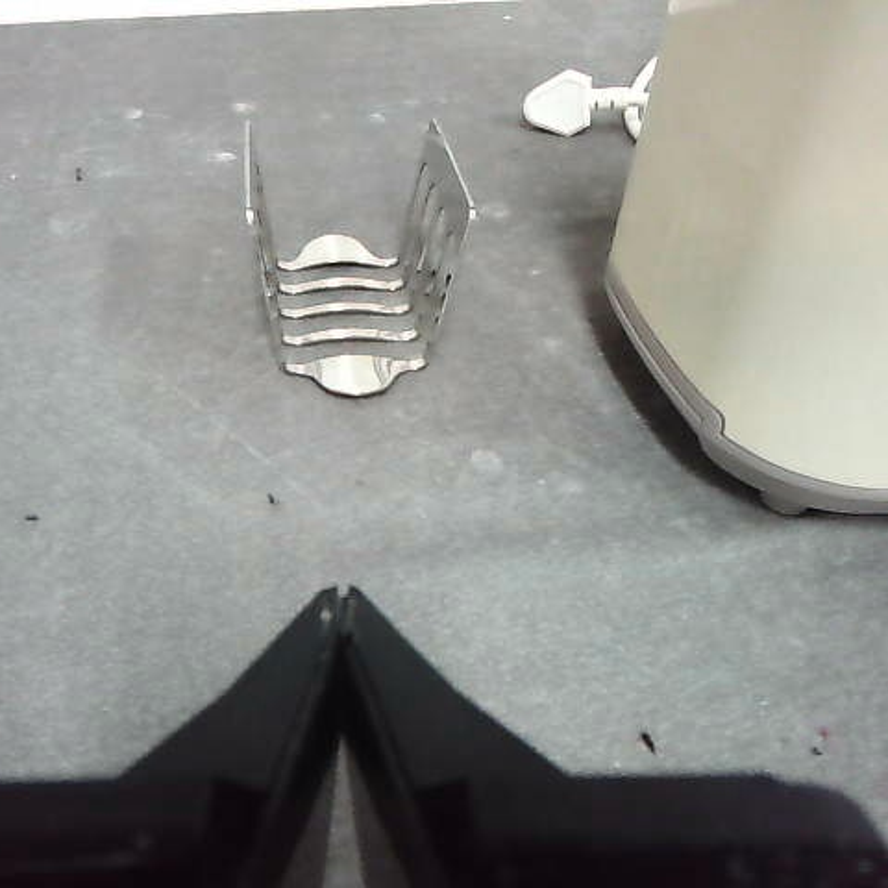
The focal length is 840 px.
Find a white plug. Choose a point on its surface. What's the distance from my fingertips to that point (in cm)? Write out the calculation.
Where the fingertips would meet: pixel (338, 614), depth ~ 13.3 cm
White plug: pixel (561, 106), depth ~ 47.6 cm
Ahead = object depth - fingertip depth = 47.6 - 13.3 = 34.3 cm
Right of the fingertips ~ 12.5 cm
Down from the fingertips ~ -21.8 cm
Total distance = sqrt(ahead**2 + right**2 + down**2) = sqrt(34.3**2 + 12.5**2 + (-21.8)**2) = 42.5 cm
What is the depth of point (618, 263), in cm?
30.7
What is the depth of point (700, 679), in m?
0.216
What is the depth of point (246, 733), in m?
0.086
